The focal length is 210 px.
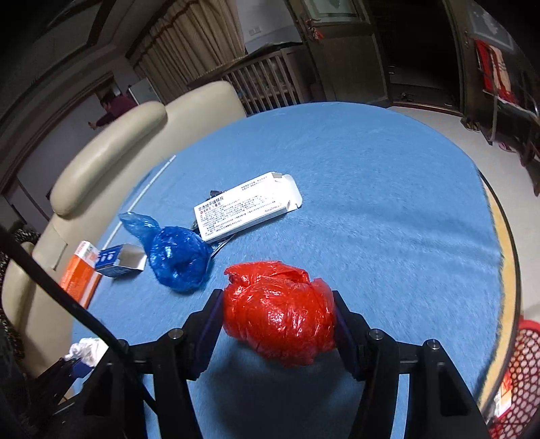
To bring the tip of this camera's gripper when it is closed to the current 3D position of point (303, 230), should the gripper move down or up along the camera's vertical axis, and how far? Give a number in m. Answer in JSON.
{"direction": "up", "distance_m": 0.045}

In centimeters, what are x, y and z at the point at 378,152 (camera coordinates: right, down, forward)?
(15.4, -12.6, 25.8)

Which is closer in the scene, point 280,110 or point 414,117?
point 280,110

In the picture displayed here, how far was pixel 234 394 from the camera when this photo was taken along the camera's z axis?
0.132 meters

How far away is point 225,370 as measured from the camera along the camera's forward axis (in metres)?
0.148

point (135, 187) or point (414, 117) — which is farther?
point (414, 117)

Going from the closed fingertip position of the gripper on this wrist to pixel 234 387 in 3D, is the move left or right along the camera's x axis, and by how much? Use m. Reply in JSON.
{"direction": "left", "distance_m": 0.033}

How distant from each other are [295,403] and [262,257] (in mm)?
143

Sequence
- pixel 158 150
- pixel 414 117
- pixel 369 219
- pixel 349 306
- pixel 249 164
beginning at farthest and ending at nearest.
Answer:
pixel 414 117 → pixel 158 150 → pixel 249 164 → pixel 369 219 → pixel 349 306

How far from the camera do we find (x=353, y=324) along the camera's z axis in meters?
0.085

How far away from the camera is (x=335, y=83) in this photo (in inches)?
52.41

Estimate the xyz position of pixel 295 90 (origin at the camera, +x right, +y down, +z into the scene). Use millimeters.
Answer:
(206, -1391, 1596)

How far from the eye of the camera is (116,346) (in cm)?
5.9

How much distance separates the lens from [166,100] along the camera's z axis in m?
3.166

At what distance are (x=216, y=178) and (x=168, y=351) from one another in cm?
35.3

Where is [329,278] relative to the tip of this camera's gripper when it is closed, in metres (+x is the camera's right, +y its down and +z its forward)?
(0.047, -0.002, 0.043)

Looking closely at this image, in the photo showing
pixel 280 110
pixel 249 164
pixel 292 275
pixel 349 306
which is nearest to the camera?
pixel 292 275

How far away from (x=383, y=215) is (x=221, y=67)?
2384 mm

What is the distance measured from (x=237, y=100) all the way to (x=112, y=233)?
30.93 inches

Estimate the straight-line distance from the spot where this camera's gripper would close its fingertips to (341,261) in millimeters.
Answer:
79

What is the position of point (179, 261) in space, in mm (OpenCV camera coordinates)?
(-90, 22, 184)

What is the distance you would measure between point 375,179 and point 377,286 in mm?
140

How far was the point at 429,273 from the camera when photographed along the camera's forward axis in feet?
0.448

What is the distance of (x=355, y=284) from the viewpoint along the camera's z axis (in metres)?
0.159

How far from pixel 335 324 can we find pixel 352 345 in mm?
27

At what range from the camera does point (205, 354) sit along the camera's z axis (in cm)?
7.8

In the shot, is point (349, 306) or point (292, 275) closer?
point (292, 275)
